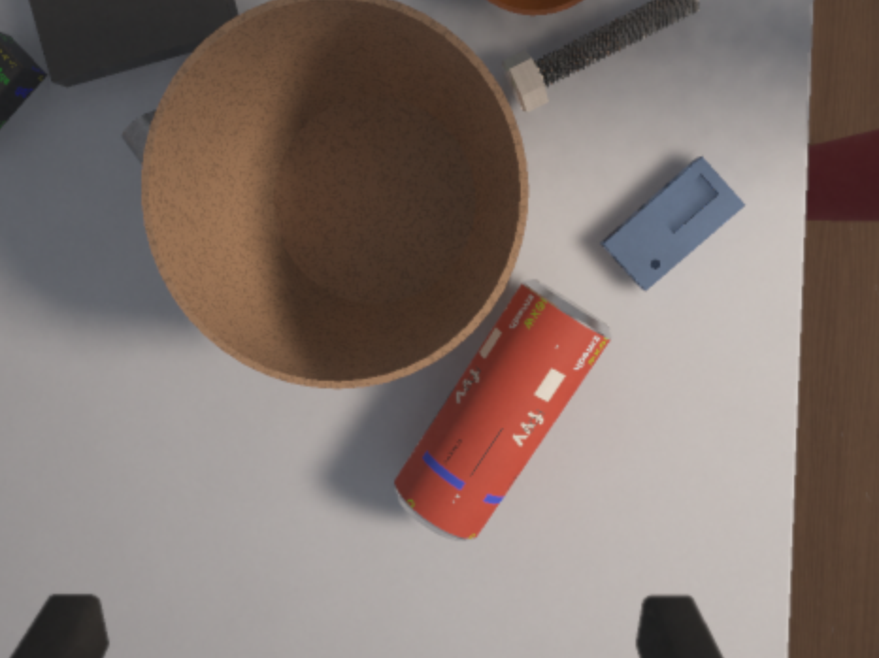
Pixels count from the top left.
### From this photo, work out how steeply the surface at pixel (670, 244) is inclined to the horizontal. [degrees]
1 deg

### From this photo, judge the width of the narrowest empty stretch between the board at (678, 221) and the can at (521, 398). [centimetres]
3 cm

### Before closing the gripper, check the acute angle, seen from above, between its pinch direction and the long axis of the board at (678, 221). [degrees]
43 deg

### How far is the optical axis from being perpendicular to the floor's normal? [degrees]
81 deg

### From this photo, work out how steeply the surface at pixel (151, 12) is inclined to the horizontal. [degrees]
0 deg

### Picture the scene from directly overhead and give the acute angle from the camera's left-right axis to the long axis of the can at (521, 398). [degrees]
58 deg

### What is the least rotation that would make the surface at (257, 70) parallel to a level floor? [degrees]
82 deg

